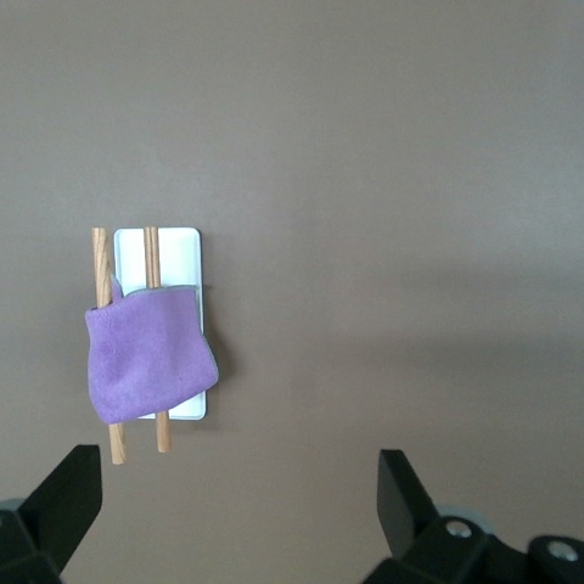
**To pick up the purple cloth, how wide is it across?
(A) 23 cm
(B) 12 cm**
(B) 12 cm

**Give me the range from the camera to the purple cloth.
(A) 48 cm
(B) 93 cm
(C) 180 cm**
(A) 48 cm

